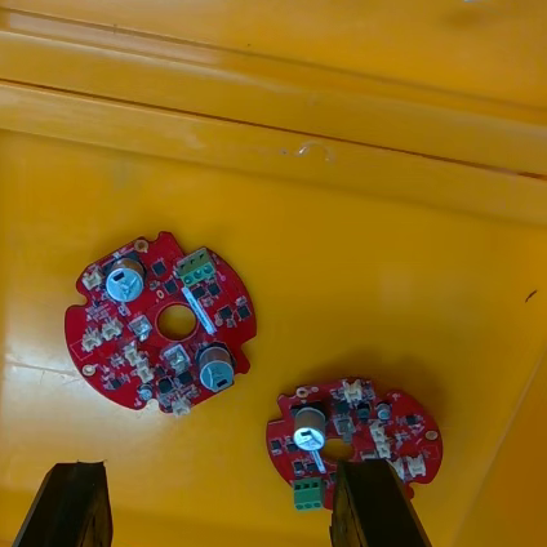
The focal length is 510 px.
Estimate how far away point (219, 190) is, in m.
0.233
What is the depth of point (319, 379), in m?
0.266
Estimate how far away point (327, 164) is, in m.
0.162
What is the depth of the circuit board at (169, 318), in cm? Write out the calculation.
Physical size ~ 9.1 cm
Endpoints: (81, 373), (238, 277)
Size in pixels = sqrt((238 - 81)**2 + (373 - 277)**2) = 184 px
Depth = focal length * physical size / size in pixels = 510 * 9.1 / 184 = 25.2 cm
